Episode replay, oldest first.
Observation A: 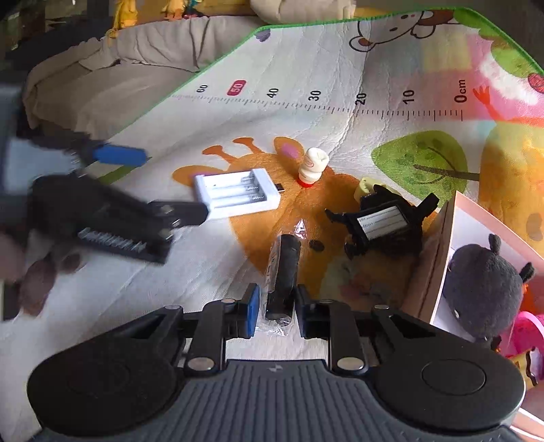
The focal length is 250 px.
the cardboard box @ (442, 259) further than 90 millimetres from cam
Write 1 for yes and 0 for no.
1
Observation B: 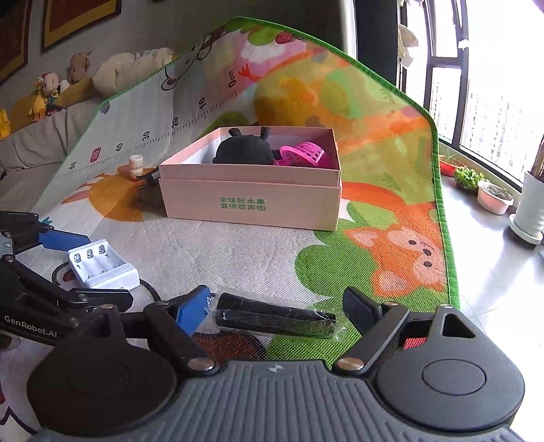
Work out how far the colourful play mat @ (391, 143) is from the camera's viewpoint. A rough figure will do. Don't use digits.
Three hundred ninety-seven millimetres
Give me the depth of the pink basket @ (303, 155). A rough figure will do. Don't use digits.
Two hundred eighty-nine millimetres
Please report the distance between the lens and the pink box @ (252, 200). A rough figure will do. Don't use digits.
Two hundred fifty-eight millimetres
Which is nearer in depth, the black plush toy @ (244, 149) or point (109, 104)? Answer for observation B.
The black plush toy @ (244, 149)
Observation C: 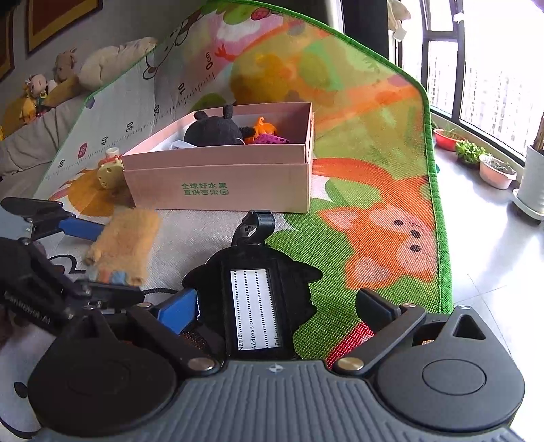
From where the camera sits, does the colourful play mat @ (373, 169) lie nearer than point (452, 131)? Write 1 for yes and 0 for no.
1
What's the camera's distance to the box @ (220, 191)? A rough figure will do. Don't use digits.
Two hundred thirty-seven millimetres
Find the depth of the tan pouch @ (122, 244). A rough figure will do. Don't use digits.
One hundred ninety-six millimetres
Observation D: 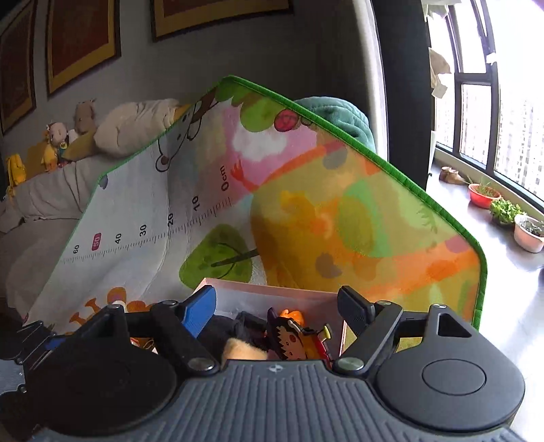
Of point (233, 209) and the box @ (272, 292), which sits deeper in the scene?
Point (233, 209)
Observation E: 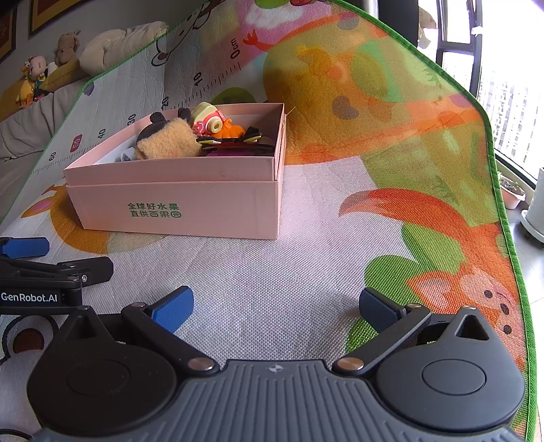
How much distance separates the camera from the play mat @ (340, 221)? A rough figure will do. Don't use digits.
Two hundred twenty-one millimetres
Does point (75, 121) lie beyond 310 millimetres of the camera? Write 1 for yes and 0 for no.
1
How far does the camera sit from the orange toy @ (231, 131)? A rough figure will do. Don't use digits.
Three hundred one millimetres
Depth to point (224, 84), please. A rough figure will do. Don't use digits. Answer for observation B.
Five hundred sixteen millimetres
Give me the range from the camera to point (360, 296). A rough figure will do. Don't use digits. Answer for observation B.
One hundred fourteen millimetres
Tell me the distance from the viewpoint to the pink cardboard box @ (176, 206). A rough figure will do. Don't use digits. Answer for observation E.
One hundred eighty-two millimetres
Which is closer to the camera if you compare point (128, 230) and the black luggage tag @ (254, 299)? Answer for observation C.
The black luggage tag @ (254, 299)
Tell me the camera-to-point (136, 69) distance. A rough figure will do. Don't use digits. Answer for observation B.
Eight hundred nine millimetres
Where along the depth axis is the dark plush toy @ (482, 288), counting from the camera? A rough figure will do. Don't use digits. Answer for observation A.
One hundred fifty-seven millimetres
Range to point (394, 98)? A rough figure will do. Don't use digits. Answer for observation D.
Seven hundred twenty-two millimetres
